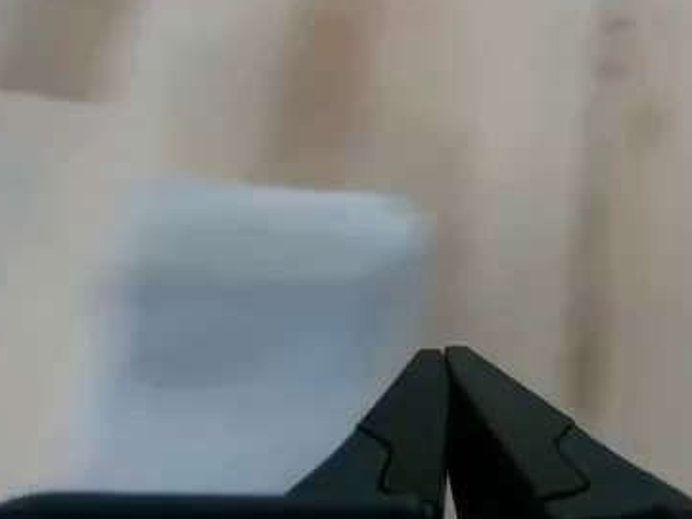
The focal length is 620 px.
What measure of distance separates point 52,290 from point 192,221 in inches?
1.86

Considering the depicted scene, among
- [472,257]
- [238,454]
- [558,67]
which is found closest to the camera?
[238,454]

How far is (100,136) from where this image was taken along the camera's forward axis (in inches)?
8.42

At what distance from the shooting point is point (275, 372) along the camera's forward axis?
0.191 meters

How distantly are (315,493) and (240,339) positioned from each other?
0.455 ft

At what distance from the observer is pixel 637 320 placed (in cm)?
20.0

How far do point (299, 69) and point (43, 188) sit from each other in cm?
9.5

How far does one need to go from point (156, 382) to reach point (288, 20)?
0.137 meters

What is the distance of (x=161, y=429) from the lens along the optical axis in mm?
185

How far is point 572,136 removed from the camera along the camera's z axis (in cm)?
22.1

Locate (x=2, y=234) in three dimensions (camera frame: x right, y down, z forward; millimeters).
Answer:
(-108, -8, 202)

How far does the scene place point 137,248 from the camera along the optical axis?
0.663 ft

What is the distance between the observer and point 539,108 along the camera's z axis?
22.4cm

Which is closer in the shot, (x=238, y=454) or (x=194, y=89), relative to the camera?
(x=238, y=454)

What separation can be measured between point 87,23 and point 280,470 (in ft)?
0.557

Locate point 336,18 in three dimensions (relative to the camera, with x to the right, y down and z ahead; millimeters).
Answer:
(-3, -90, 232)

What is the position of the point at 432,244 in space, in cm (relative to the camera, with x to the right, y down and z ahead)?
(2.9, -0.5, 20.6)

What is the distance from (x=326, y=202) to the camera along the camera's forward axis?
209 millimetres

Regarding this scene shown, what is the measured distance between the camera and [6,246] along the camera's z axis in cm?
20.1

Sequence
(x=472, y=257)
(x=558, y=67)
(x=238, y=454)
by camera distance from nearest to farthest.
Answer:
(x=238, y=454) → (x=472, y=257) → (x=558, y=67)

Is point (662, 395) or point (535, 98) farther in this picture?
point (535, 98)

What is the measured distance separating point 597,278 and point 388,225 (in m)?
0.073

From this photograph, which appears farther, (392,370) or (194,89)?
(194,89)
